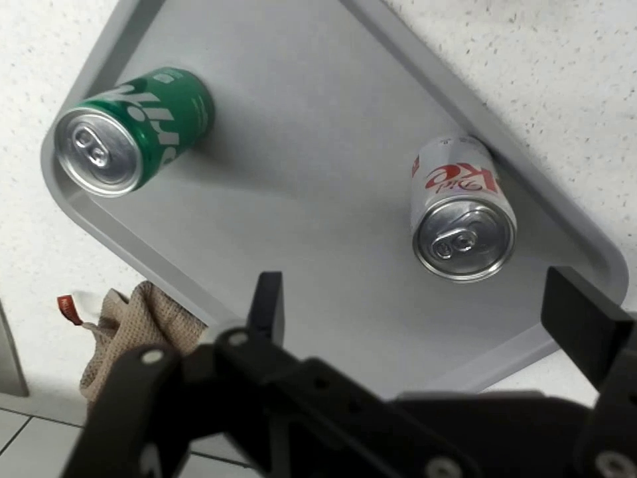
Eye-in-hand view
How far is the brown cloth near column 142, row 325 away from the grey tray near column 318, row 133? A rough figure will do. -> 227 mm
How far is point column 101, row 447 away from point column 401, row 288? A rough figure will do. -> 333 mm
How far is point column 623, row 322 away from point column 448, row 446? A rough figure will do. -> 79 mm
